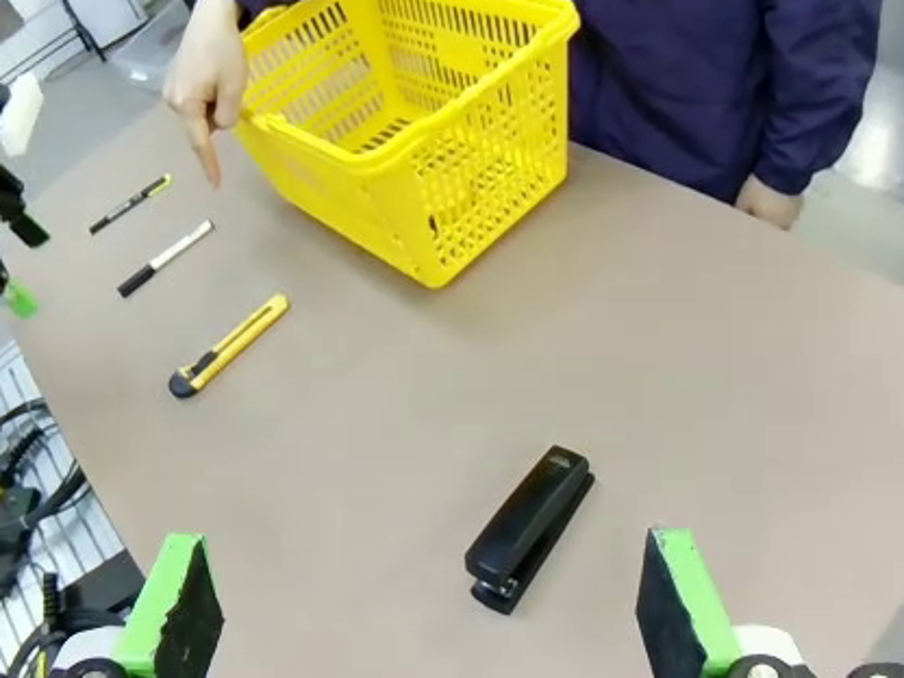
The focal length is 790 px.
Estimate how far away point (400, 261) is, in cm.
71.3
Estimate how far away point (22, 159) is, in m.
3.352
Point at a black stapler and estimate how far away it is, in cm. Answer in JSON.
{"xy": [531, 522], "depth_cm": 50.3}
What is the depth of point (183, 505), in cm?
64.9
